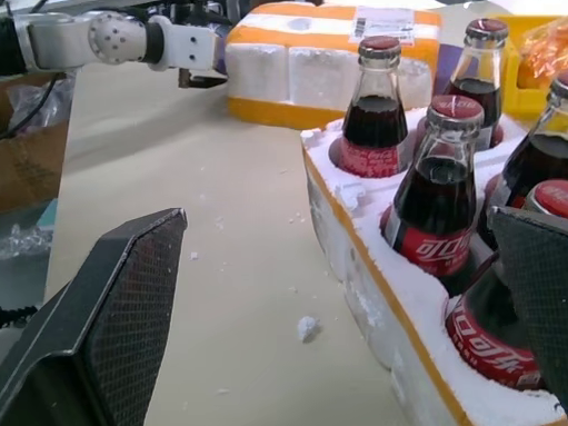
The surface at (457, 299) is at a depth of 9.5 in.
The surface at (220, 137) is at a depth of 21.5 in.
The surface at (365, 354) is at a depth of 12.8 in.
